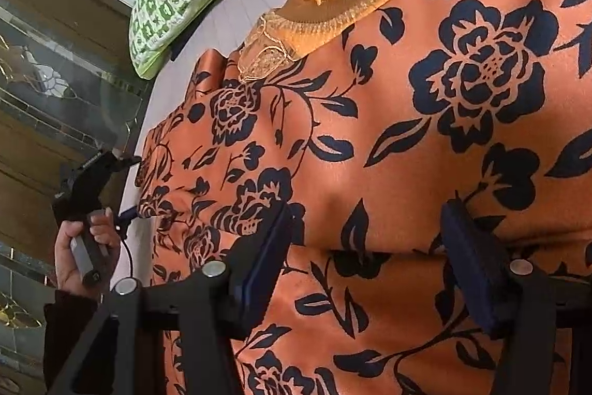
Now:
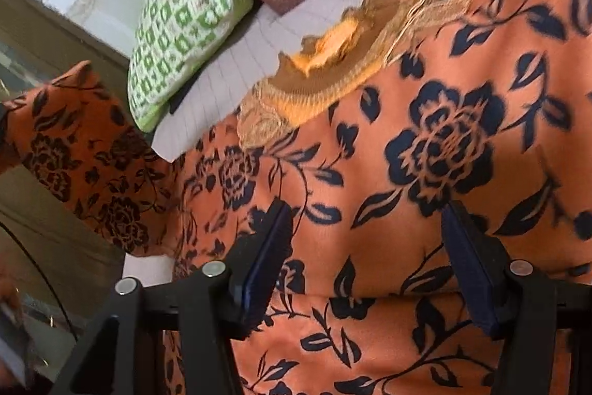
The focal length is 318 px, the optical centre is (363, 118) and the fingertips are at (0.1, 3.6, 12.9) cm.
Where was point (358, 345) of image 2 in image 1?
[365, 310]
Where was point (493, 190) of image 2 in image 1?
[545, 120]
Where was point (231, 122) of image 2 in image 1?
[232, 57]
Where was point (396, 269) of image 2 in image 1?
[420, 217]
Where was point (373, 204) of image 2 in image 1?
[394, 136]
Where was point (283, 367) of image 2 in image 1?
[273, 333]
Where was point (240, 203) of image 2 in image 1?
[236, 139]
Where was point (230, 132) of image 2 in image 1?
[230, 66]
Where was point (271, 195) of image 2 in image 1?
[272, 129]
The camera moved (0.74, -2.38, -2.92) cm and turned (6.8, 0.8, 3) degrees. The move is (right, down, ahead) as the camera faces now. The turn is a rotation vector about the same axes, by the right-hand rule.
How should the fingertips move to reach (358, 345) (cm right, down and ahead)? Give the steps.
Match in image 1: (365, 310)
Lens distortion: too large to triangulate
Depth: about 14.1 cm
Right of the camera: about -0.3 cm
Down from the camera: about 12.3 cm
From the fingertips = (right, down, depth) - fingertips = (-0.3, 12.3, 14.1) - (0.1, 3.6, 12.9) = (-0.4, 8.7, 1.2) cm
Between the fingers? no
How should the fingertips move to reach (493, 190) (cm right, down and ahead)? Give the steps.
Match in image 1: (545, 120)
Lens distortion: too large to triangulate
Depth: about 13.7 cm
Right of the camera: about 6.1 cm
Down from the camera: about 3.4 cm
From the fingertips = (right, down, depth) - fingertips = (6.1, 3.4, 13.7) - (0.1, 3.6, 12.9) = (6.0, -0.2, 0.8) cm
Between the fingers? no
